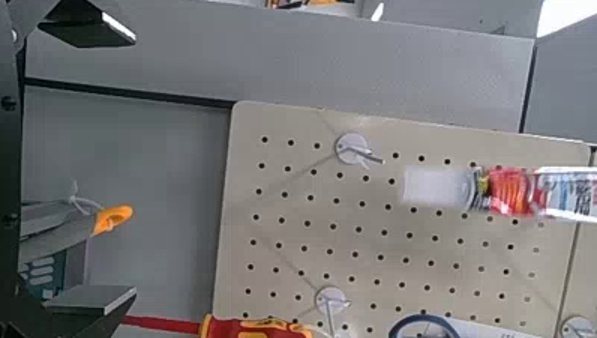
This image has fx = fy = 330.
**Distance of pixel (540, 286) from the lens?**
Estimated at 37.1 cm.

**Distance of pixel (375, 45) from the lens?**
Estimated at 38.1 cm.

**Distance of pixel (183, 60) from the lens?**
Estimated at 37.9 cm.

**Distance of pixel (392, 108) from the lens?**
Estimated at 38.6 cm.

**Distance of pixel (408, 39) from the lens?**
Estimated at 38.1 cm.

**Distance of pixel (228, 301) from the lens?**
Estimated at 37.1 cm.

